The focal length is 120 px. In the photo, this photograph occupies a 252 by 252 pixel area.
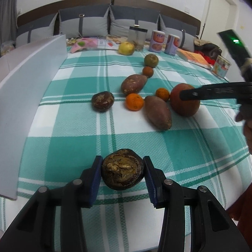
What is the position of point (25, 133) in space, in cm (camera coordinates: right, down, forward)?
(-16.7, 1.1, 14.8)

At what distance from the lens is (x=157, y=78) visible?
1.013ft

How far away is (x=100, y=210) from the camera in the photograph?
4.35 inches

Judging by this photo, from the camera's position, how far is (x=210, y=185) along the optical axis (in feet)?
0.454

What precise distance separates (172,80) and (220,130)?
198 millimetres

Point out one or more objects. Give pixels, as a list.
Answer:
- white board [16,93]

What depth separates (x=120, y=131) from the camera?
18.5 centimetres

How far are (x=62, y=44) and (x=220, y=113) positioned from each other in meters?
0.541

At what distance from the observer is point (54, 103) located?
20.5 centimetres

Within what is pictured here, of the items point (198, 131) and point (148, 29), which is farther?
point (148, 29)

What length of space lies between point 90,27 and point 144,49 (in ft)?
2.779

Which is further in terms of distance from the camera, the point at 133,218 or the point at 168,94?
the point at 168,94

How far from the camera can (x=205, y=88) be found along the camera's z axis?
0.135m

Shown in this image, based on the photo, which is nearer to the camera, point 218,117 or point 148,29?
point 218,117

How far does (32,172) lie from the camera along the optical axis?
120 millimetres

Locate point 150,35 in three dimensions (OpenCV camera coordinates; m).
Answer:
(0.287, -1.035, 1.064)

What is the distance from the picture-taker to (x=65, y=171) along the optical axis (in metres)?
0.133

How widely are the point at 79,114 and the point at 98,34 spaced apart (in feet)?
4.048
